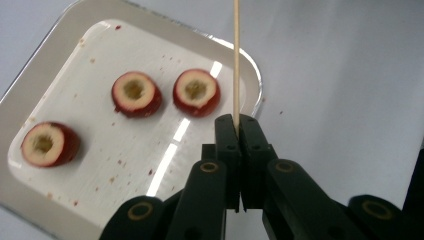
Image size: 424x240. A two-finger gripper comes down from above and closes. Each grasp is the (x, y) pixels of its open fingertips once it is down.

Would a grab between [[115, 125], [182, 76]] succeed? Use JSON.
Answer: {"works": false, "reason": "blocked"}

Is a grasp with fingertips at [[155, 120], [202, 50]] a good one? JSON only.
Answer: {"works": false, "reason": "finger_hits_object"}

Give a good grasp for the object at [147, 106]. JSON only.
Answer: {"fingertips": [[122, 129], [159, 71]]}

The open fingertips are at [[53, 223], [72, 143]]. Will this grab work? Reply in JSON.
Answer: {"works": false, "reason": "finger_hits_object"}

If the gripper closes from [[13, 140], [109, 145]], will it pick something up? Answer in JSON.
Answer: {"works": true}

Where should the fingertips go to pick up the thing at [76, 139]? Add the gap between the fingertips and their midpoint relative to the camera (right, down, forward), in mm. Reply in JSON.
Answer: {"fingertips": [[50, 185], [70, 110]], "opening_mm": 50, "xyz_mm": [-101, 18, 143]}

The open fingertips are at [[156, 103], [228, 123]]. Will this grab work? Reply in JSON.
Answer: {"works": false, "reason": "blocked"}

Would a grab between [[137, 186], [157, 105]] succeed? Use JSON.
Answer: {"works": false, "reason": "misses"}

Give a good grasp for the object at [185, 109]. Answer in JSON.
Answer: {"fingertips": [[188, 136], [204, 62]]}

